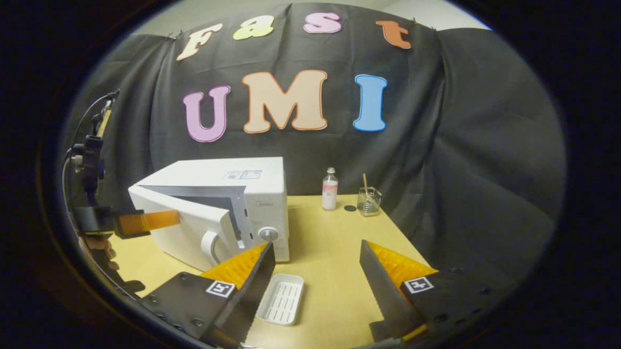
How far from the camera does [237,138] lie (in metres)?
0.69

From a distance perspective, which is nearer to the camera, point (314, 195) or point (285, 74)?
point (285, 74)

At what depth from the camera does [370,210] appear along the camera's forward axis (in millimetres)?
631

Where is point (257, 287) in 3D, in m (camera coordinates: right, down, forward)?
(-0.034, 0.082, 0.081)

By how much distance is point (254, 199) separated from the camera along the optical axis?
12.34 inches

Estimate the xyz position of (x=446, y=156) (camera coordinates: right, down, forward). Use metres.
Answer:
(0.678, -0.102, 0.639)

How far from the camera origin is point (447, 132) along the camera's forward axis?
0.61 m

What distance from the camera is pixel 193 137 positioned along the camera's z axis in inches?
26.27

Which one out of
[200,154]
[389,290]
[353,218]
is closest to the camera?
[389,290]

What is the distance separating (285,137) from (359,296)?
2.255 ft

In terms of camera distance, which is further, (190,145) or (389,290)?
(190,145)

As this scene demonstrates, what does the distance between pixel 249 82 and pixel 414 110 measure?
0.77 metres

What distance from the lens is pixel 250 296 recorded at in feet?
0.22

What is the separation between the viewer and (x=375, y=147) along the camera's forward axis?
28.72 inches

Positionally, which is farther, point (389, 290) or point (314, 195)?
point (314, 195)

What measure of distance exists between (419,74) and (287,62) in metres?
0.65

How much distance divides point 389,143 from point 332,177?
33.6 cm

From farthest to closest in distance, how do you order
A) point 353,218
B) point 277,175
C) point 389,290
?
point 353,218 → point 277,175 → point 389,290

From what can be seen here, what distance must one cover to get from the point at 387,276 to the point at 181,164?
0.65 meters

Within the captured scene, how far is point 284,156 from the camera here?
731 mm

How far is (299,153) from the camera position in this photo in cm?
73.0

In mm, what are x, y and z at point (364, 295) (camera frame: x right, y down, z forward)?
(123, 321, 282)

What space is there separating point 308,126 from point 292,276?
24.20 inches
